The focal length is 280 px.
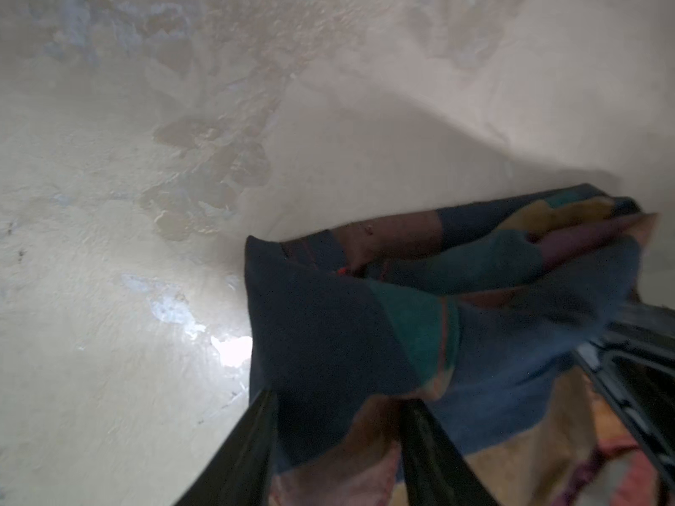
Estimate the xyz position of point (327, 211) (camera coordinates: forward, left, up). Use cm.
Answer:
(13.6, 0.5, 1.9)

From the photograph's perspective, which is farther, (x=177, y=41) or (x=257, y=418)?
(x=177, y=41)

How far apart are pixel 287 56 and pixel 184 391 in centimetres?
15.5

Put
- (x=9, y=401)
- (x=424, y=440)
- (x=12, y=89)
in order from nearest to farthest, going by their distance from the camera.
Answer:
(x=424, y=440) < (x=12, y=89) < (x=9, y=401)

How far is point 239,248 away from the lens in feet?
0.435

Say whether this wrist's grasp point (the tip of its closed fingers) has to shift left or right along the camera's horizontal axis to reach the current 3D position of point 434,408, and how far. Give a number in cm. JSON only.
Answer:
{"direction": "right", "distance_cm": 3.3}

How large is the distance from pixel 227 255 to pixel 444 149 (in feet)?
0.379

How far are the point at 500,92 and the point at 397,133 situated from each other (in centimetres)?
5.6

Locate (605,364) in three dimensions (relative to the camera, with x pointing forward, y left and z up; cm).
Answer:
(11.4, -10.7, -4.1)

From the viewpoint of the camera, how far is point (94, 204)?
12.0cm

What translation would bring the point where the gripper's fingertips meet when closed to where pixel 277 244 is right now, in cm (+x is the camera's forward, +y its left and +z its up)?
(3.8, 2.7, 5.2)

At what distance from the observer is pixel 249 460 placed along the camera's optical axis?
0.066 meters

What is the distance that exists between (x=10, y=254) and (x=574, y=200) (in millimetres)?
257

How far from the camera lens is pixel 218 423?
148 mm

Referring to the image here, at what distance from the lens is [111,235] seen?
0.123 metres

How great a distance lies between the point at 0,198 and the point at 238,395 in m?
0.129

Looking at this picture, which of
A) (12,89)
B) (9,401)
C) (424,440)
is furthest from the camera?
(9,401)

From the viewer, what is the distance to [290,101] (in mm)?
124

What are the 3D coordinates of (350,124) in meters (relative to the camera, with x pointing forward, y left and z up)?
(0.130, -0.006, 0.056)

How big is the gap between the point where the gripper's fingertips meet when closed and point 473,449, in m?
0.057

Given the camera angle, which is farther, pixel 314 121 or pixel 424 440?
pixel 314 121

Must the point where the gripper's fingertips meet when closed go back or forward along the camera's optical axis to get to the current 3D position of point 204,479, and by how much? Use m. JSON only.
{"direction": "back", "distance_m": 0.039}

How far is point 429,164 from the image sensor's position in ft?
0.456

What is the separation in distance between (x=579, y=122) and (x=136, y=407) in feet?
0.860

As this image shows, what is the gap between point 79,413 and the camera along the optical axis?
0.136m

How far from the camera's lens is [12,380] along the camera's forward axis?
12.9 cm

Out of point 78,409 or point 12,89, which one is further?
point 78,409
